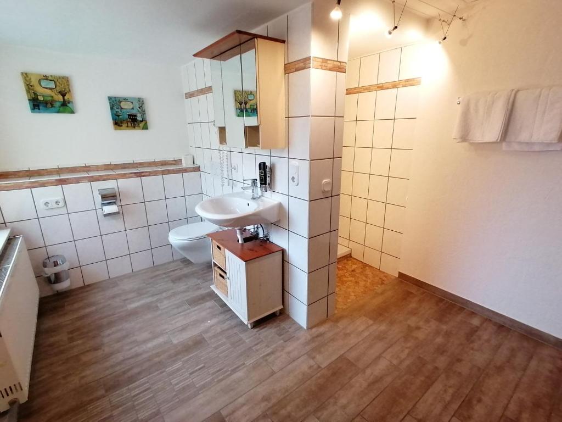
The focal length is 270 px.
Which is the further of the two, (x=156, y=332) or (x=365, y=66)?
(x=365, y=66)

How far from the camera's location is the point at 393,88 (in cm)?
243

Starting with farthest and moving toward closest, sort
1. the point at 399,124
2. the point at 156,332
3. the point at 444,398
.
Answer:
1. the point at 399,124
2. the point at 156,332
3. the point at 444,398

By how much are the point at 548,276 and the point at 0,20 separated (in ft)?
13.1

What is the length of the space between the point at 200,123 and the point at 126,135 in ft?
2.61

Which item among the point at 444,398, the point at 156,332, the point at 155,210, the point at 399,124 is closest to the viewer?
the point at 444,398

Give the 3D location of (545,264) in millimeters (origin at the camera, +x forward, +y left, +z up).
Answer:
(1789, -1758, -352)

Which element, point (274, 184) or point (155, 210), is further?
point (155, 210)

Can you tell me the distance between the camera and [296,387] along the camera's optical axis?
5.19 feet

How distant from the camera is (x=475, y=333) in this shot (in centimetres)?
197

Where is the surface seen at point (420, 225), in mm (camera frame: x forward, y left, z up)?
(2445, -1262, -132)

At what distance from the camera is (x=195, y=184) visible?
320cm

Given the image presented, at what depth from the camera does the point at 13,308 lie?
5.16ft

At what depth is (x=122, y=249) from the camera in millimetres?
2816

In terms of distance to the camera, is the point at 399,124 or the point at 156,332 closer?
the point at 156,332

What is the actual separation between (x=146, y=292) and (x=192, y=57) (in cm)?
236

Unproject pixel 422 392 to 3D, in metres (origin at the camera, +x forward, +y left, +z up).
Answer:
(1.54, -0.81, -1.04)

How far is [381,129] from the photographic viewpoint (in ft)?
8.51

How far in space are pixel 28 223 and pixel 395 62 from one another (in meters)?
3.49

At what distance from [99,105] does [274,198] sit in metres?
2.13

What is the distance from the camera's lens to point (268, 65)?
169 centimetres

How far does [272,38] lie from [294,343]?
2.02 m

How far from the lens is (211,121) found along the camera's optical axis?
277 centimetres
